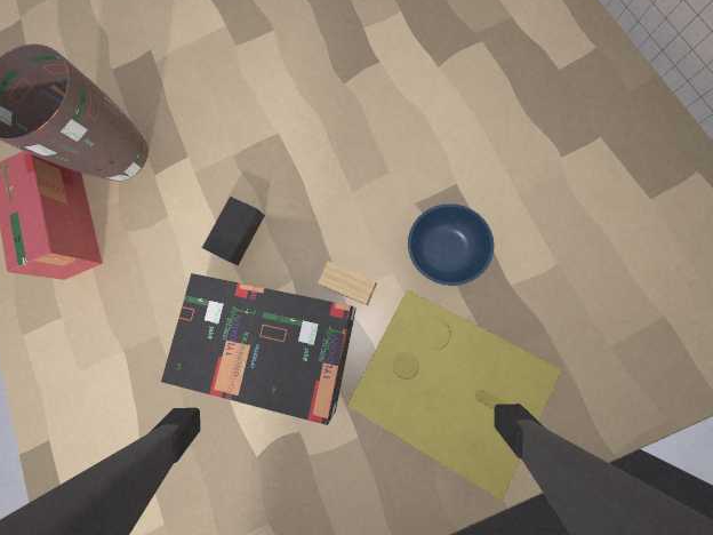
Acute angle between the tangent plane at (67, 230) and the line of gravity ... 0°
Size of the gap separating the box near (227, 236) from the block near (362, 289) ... 9.4 cm
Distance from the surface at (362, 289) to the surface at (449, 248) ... 9.9 cm
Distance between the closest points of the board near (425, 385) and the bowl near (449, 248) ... 1.9 cm
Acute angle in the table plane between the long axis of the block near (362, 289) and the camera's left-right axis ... 23°
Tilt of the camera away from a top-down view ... 11°
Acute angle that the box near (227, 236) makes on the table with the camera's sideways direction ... 64°
